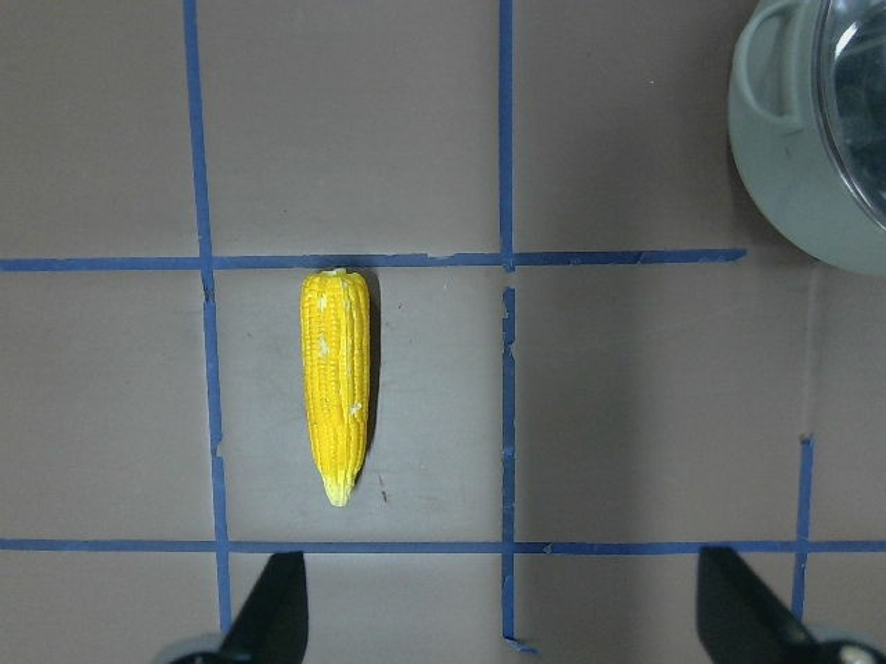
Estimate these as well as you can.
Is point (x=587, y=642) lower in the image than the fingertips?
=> yes
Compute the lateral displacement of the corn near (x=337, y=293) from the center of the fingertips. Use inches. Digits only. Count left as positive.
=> 3.7
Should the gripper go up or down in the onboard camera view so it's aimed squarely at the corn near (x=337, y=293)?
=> up
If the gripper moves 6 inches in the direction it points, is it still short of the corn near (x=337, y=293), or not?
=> yes
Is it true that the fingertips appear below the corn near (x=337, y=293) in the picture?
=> yes
